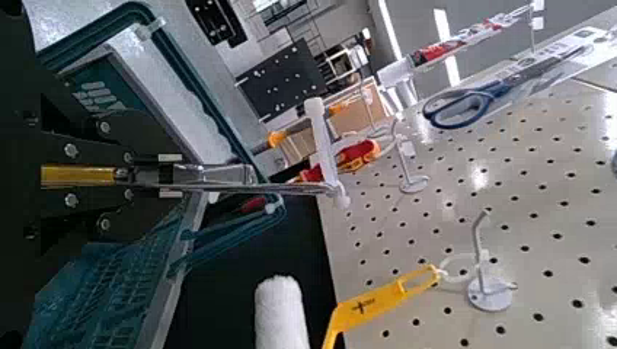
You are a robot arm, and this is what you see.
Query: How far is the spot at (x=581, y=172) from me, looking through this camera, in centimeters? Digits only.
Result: 31.5
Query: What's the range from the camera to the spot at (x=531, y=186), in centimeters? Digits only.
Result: 32.9
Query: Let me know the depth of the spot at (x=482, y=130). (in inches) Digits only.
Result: 17.2
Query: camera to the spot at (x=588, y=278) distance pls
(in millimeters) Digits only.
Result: 243
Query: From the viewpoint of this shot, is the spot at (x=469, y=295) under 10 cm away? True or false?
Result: false
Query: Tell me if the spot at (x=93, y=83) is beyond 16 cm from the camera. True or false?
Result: true
